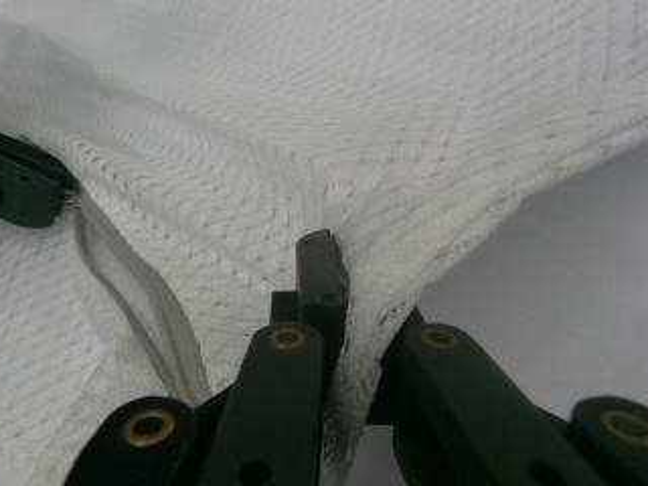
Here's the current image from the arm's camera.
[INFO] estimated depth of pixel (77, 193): 18 centimetres
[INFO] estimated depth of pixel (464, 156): 12 centimetres
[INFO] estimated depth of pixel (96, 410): 13 centimetres
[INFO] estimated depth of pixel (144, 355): 14 centimetres
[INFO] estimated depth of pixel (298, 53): 19 centimetres
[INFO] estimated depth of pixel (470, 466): 5 centimetres
